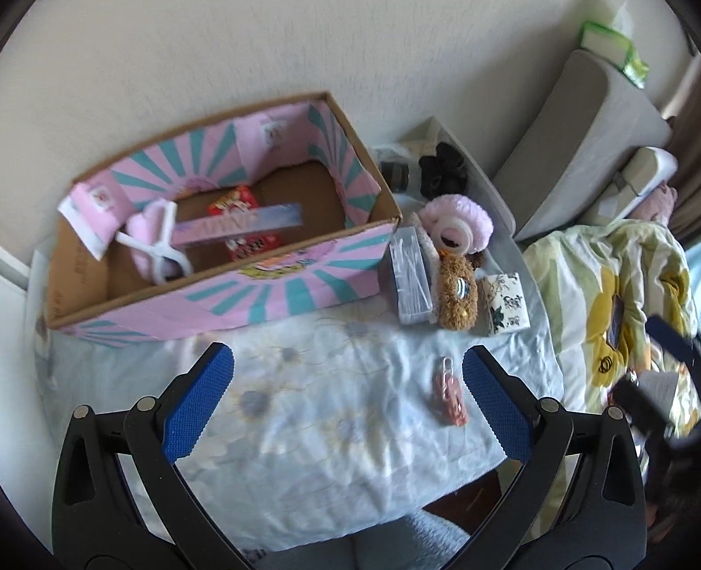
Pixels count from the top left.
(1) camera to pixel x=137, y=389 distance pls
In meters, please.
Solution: Estimated at 0.208 m.
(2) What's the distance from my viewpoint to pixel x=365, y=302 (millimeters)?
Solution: It's roughly 275 mm from the lens.
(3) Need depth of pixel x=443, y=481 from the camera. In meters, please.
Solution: Roughly 0.201 m from the viewpoint.
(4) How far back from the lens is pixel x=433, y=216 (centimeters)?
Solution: 28.0 cm.
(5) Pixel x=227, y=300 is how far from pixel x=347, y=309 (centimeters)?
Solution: They're about 11.8 cm apart.
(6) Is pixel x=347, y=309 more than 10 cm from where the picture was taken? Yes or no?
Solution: Yes
